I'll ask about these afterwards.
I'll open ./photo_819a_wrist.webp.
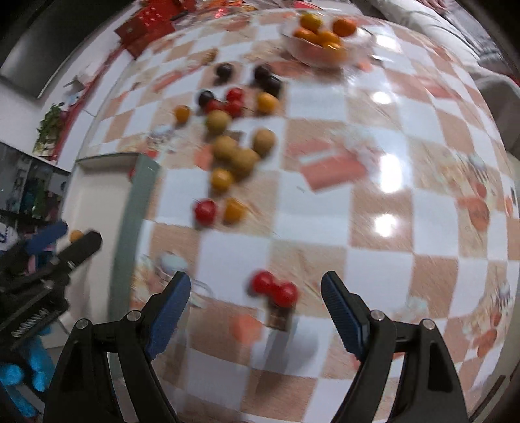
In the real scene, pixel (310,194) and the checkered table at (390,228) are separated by 80 mm, point to point.
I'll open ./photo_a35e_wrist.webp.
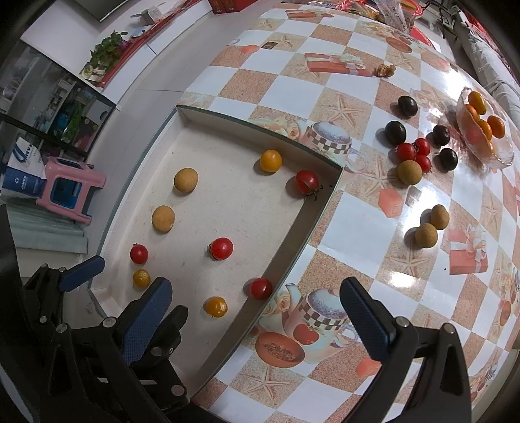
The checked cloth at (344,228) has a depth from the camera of 179 mm.
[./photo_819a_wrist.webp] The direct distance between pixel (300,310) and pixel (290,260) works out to 45 mm.
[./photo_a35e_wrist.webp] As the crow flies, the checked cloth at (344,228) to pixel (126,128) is 1504 mm.
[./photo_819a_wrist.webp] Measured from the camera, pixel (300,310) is 155 mm away.
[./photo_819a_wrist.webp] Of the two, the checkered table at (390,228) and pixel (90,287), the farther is pixel (90,287).
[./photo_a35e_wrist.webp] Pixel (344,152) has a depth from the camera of 188 mm.
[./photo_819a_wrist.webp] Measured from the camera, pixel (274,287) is 152 mm away.
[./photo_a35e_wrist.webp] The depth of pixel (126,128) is 1086 mm.
